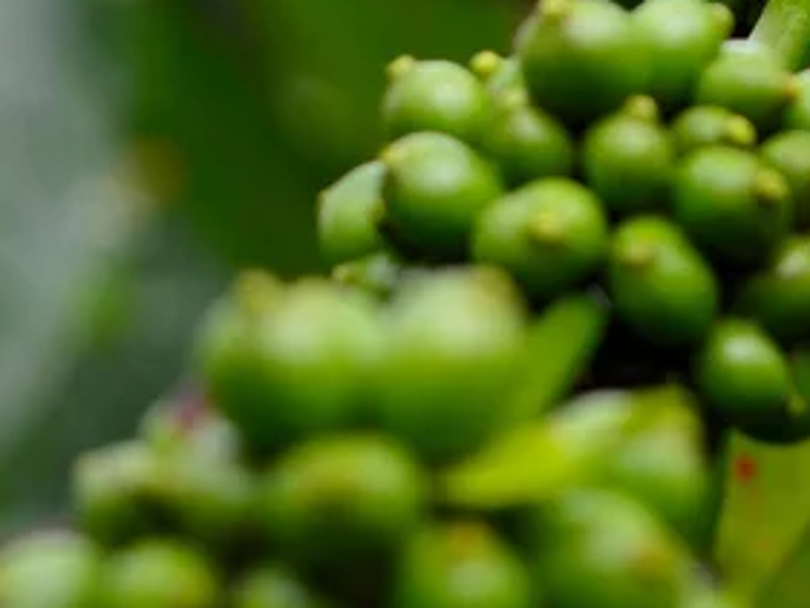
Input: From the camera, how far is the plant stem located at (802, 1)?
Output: Roughly 10.7 inches.
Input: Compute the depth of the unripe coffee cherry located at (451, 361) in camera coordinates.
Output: Roughly 8.8 inches.
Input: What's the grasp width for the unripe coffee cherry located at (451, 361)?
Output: Roughly 0.4 inches.
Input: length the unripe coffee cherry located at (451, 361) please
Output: Roughly 0.5 inches.
